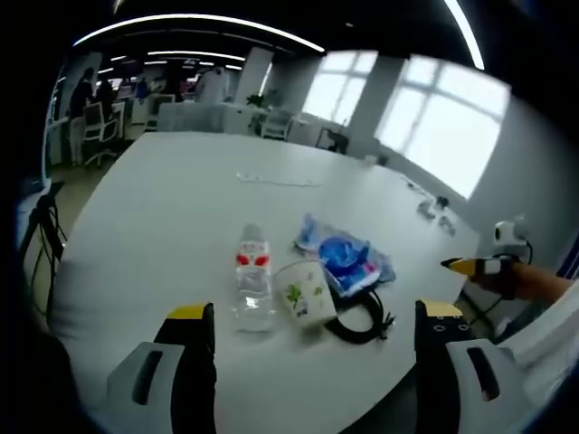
Estimate the paper cup near (305, 292)'s real width, not how big it looks in the image. I need it in m. Answer in a sentence. Answer: The span of the paper cup near (305, 292) from edge to edge is 0.06 m.
Identify the one closer to the camera: the thin white strip near (276, 180) or the blue snack bag near (347, 259). Answer in a sentence. Answer: Between the thin white strip near (276, 180) and the blue snack bag near (347, 259), the lens is nearest to the blue snack bag.
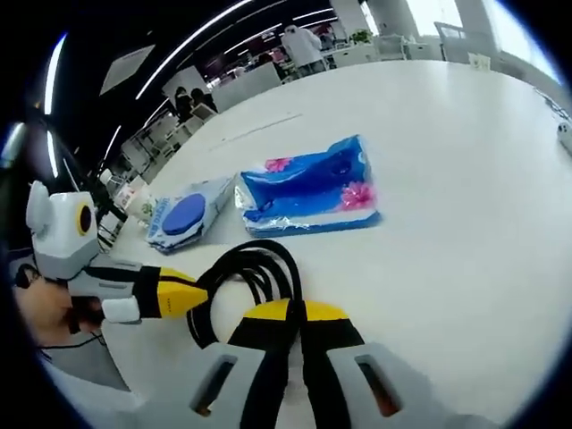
Estimate the blue tissue pack near (308, 189)'s real width, not how big it looks in the image. I need it in m. Answer in a sentence. Answer: The span of the blue tissue pack near (308, 189) from edge to edge is 0.13 m.
